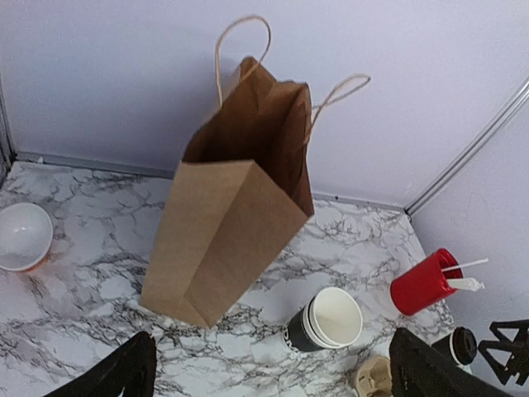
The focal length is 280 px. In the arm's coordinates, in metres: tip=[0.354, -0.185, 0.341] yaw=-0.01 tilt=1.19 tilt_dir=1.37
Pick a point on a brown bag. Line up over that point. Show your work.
Brown bag: pixel (232, 223)
Going straight down, the gripper lands at: (173, 385)
Gap right in the picture: about 0.007 m
Gap up in the picture: about 0.126 m
Picture right, in the arm's axes = (cos(yaw), sin(yaw)) = (cos(-0.01), sin(-0.01)) = (1.000, -0.010)
Picture up, in the arm's axes = (-sin(yaw), cos(yaw)) = (0.010, 1.000)
Move = gap right * picture right + gap up * picture up = 0.007 * (1.000, -0.010) + 0.126 * (0.010, 1.000) = (0.008, 0.126) m
New position = tip + move = (0.354, -0.185) + (0.008, 0.126) = (0.362, -0.059) m
Distance to move = sqrt(0.008^2 + 0.126^2) = 0.126 m
Lined up before the move (within 0.02 m)? 0.126 >= 0.02, so no
